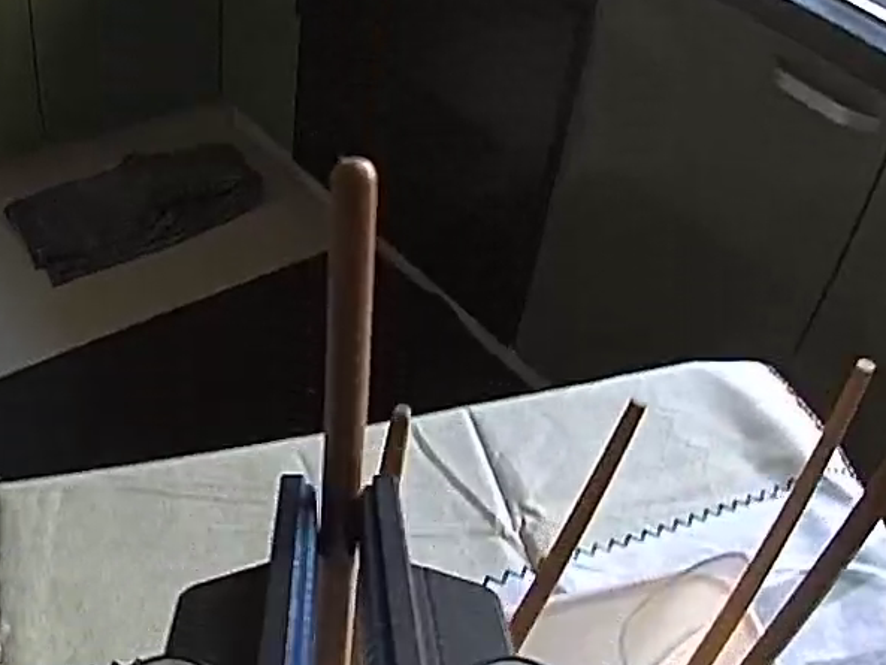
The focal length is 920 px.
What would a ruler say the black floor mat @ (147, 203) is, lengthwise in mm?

Approx. 473 mm

